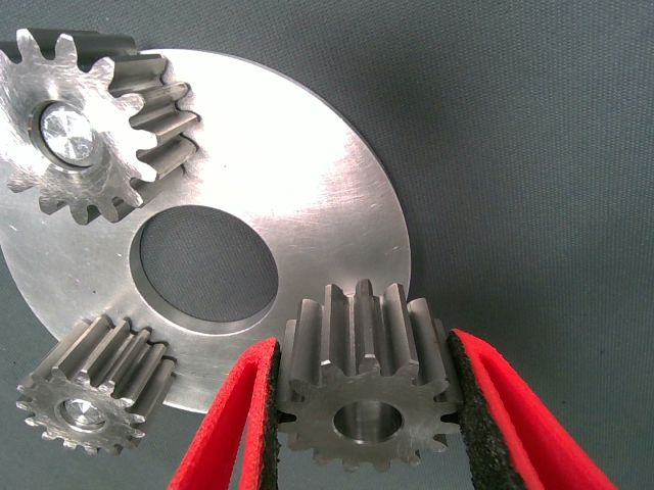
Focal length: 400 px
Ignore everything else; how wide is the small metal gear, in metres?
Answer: I'd put it at 0.038 meters.
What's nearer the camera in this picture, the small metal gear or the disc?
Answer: The small metal gear is the nearer one.
